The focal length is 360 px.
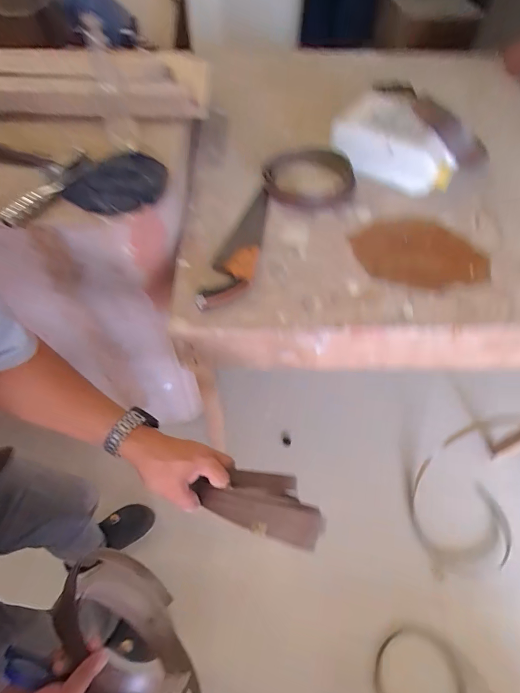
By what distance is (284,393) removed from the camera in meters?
1.19

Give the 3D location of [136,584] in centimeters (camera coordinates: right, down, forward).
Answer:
(-23.4, 45.1, 68.1)

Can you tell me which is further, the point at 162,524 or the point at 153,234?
the point at 162,524

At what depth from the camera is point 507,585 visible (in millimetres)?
1035

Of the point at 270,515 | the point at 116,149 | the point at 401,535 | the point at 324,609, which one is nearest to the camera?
the point at 270,515

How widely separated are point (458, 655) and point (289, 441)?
0.71 meters

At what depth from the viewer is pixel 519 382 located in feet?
3.01

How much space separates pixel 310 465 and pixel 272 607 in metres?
0.40

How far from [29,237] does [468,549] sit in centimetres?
139.9

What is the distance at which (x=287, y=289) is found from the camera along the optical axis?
2.057 ft

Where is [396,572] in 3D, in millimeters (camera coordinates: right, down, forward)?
(402, 668, 1061)

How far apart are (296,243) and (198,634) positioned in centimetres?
103.0

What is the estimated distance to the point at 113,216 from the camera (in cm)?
60.8

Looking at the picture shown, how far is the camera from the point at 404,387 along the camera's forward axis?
103.6cm

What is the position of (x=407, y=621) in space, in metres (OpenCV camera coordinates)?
(0.412, 0.768, 1.002)

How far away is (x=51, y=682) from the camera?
0.42 meters

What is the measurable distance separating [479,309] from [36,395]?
2.223ft

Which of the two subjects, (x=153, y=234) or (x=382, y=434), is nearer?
(x=153, y=234)

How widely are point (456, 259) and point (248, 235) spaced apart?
391mm

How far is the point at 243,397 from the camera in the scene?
1.24 metres

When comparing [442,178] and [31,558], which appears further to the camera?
[31,558]

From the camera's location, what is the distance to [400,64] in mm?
1130

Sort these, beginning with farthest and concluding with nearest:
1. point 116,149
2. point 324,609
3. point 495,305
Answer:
point 324,609
point 116,149
point 495,305
